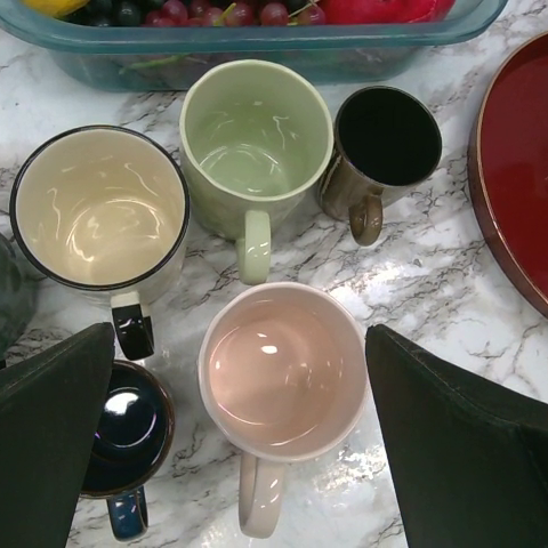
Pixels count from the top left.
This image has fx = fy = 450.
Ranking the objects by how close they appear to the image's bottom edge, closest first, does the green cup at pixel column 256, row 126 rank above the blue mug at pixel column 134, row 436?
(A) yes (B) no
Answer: (B)
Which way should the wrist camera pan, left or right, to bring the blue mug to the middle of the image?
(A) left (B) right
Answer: (A)
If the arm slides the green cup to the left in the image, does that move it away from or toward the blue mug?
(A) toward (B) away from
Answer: (A)
